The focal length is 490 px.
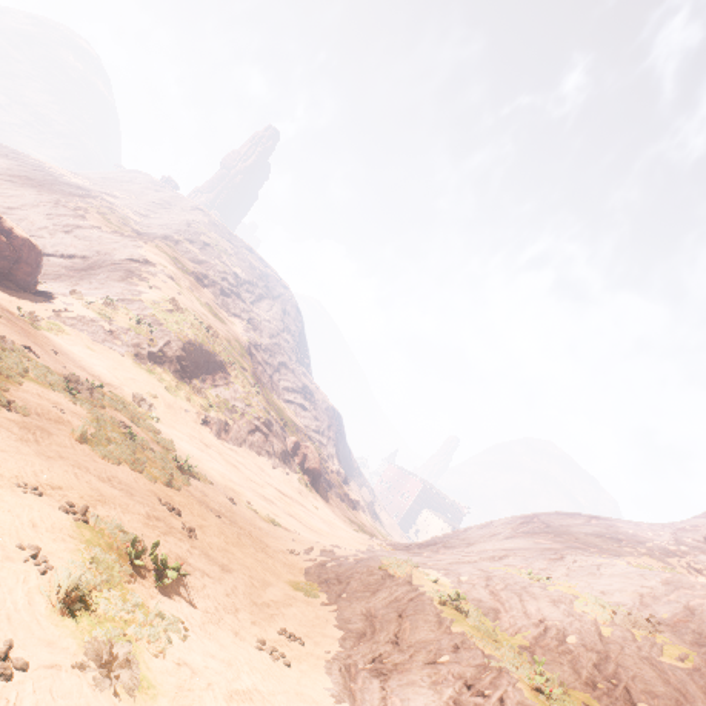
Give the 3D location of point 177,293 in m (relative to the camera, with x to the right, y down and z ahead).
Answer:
(-16.96, -5.77, 45.71)

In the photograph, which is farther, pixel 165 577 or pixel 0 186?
pixel 0 186

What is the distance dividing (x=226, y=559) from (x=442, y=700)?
6.16 meters

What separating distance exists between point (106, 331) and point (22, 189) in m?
37.4

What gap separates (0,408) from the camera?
10.8m

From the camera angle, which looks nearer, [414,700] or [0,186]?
[414,700]

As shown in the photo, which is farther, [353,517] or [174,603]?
[353,517]

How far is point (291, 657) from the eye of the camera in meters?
9.97

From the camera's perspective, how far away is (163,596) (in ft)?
28.4

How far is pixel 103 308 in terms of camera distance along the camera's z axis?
3123 centimetres

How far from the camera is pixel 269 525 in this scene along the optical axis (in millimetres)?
20180

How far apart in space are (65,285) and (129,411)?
73.3ft

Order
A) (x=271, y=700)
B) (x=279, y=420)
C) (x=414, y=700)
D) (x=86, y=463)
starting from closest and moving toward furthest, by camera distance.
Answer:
(x=271, y=700) < (x=414, y=700) < (x=86, y=463) < (x=279, y=420)

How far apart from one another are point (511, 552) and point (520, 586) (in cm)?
760

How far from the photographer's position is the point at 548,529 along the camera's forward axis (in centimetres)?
3386

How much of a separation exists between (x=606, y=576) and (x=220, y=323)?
42922mm

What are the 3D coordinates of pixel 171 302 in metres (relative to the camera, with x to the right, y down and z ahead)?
(-15.33, -4.27, 39.90)

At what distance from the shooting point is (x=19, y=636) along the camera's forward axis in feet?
17.8

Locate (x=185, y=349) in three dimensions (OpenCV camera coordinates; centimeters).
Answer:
(-1247, -25, 3527)

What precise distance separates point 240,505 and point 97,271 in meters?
30.5

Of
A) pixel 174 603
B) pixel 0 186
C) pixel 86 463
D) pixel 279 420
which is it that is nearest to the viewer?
pixel 174 603

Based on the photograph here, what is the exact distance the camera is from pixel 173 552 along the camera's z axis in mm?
10714

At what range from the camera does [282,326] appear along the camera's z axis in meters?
74.7
